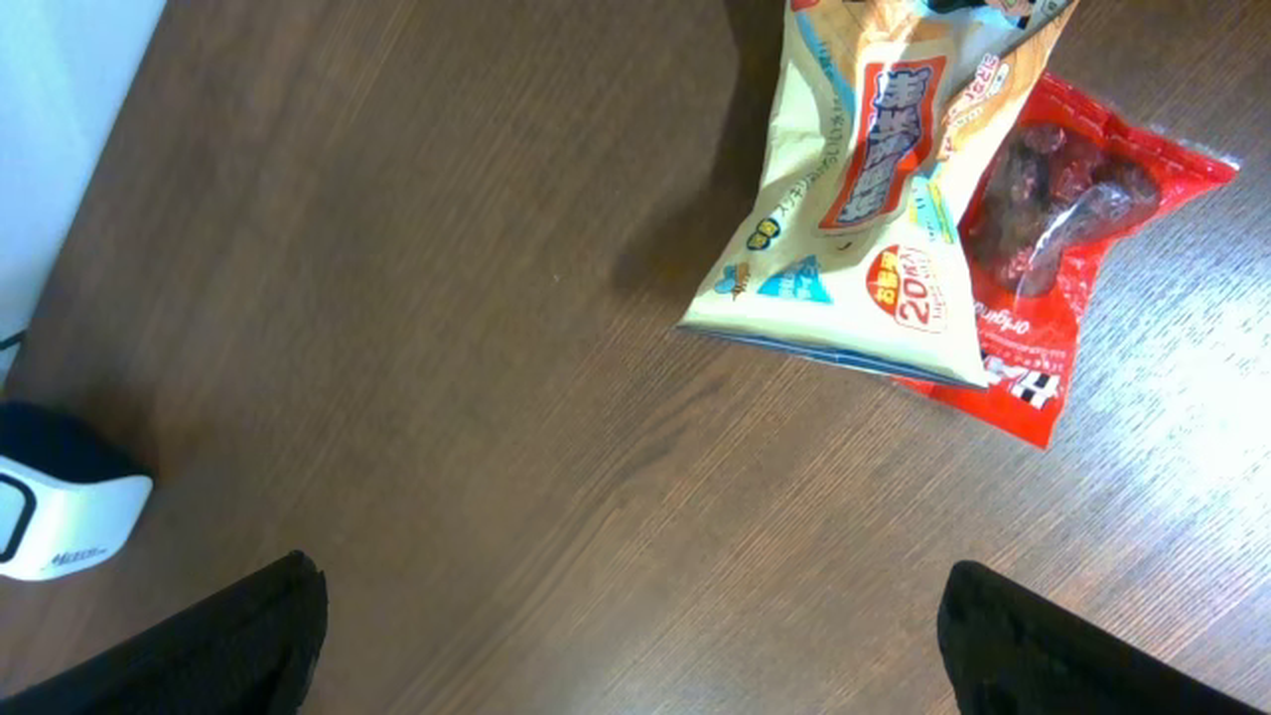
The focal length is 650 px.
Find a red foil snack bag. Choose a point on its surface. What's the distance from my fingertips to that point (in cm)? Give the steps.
Where the fingertips would meet: pixel (628, 592), depth ≈ 9.5 cm
Red foil snack bag: pixel (1087, 175), depth ≈ 28.1 cm
Ahead = object depth - fingertip depth = 28.1 - 9.5 = 18.6 cm
Right of the fingertips ≈ 20.2 cm
Down from the fingertips ≈ -11.4 cm
Total distance = √(ahead² + right² + down²) = √(18.6² + 20.2² + (-11.4)²) = 29.7 cm
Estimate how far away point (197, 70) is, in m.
0.41
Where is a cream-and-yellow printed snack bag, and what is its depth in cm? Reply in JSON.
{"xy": [837, 286], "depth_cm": 27.3}
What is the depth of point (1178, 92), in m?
0.31
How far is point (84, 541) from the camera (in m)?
0.45
